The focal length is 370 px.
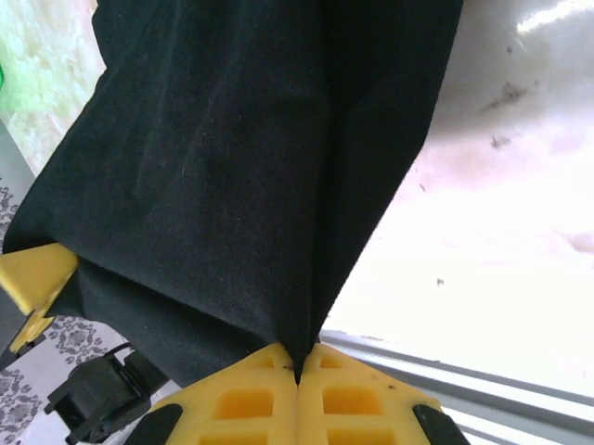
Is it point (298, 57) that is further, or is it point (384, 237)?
point (384, 237)

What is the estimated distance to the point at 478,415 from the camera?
0.678 feet

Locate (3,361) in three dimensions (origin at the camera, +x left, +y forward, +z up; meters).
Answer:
(0.160, 0.196, -0.073)

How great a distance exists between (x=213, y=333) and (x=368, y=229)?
78 mm

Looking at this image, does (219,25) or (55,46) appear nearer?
(219,25)

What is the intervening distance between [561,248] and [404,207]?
65 mm

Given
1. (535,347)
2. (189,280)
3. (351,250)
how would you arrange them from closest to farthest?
(351,250)
(189,280)
(535,347)

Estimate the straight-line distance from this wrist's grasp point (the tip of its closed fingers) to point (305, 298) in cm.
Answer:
1.9

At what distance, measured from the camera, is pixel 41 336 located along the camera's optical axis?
0.244 meters

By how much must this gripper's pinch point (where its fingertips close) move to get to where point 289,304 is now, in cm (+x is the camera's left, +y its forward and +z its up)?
(0.3, 1.1, 1.3)

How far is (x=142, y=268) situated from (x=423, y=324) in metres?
0.149

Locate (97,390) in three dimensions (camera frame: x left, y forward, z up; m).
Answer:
(0.231, 0.420, -0.191)

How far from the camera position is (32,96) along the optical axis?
17.57 inches

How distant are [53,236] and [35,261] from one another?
1.7cm

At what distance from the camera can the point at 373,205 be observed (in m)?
0.125

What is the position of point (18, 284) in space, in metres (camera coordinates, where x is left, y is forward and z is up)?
(0.144, 0.186, -0.030)

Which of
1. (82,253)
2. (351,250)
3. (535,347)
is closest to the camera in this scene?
(351,250)

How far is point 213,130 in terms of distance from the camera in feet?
0.441

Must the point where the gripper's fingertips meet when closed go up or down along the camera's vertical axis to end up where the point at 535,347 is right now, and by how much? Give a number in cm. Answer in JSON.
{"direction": "down", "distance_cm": 2.0}

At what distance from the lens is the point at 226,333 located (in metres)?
0.149

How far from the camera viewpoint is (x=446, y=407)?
222mm

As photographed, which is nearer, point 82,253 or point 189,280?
point 189,280

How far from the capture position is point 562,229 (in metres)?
0.136

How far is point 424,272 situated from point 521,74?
9.9cm

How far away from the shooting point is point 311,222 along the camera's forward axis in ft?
0.385

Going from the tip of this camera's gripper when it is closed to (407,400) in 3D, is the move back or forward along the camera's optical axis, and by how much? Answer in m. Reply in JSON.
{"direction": "back", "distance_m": 0.029}

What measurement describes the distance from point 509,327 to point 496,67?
0.379ft
